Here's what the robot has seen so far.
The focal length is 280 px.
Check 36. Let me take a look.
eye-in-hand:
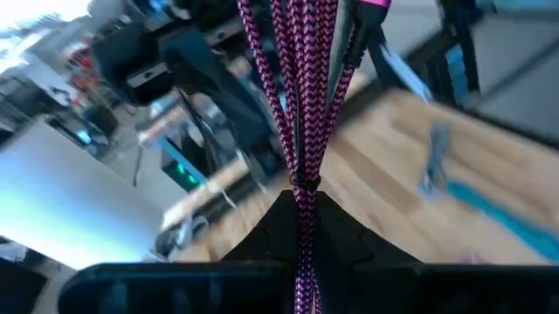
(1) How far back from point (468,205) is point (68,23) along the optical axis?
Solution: 11.5 ft
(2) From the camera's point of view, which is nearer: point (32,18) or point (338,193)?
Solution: point (338,193)
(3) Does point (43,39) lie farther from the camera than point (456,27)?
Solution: yes
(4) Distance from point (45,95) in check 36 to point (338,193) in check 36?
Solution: 16.4 ft
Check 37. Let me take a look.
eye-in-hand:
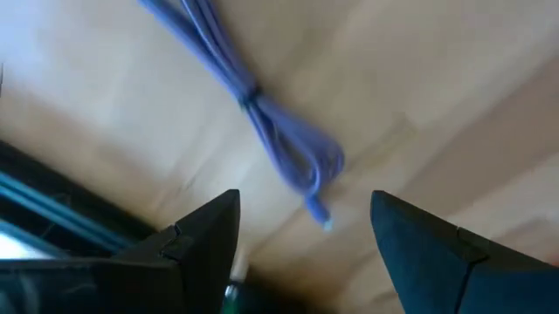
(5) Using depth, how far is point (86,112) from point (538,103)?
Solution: 0.8 ft
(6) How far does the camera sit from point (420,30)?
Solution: 0.4 ft
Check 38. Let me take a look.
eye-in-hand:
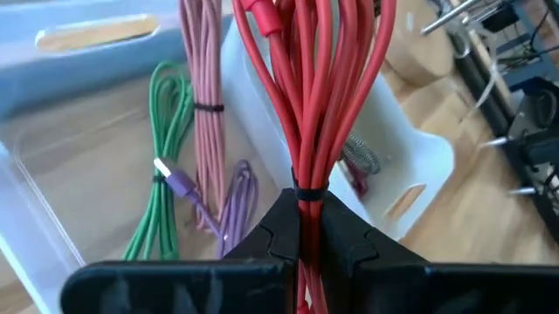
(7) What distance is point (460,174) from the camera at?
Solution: 1.4 ft
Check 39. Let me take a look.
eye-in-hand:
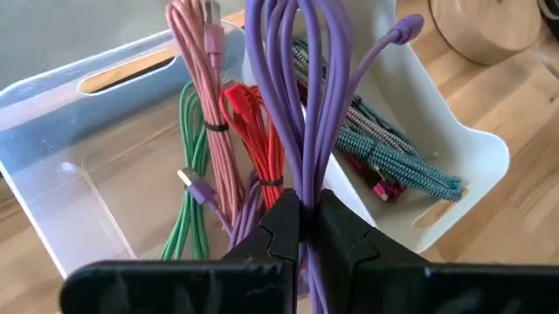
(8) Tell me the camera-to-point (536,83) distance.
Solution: 1.2 ft
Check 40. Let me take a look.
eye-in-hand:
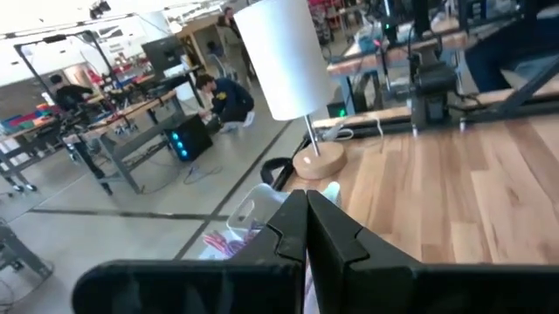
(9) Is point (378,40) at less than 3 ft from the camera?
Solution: no
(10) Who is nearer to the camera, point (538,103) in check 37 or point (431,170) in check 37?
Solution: point (538,103) in check 37
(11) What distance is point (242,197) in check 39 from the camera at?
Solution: 0.6 ft
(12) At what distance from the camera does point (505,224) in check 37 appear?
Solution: 0.5 ft
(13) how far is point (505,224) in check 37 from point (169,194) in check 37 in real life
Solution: 0.7 ft
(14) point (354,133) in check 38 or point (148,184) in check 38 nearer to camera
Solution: point (148,184) in check 38
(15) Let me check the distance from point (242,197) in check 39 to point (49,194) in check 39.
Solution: 0.4 ft
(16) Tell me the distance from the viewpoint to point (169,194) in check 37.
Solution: 0.6 ft
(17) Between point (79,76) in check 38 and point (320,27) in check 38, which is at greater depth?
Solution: point (79,76) in check 38
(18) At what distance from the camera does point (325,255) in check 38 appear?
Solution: 0.3 ft
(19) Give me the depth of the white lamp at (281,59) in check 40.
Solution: 1.9 ft
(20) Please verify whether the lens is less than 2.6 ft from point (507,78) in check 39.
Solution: yes
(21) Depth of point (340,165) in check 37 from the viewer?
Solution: 0.5 ft
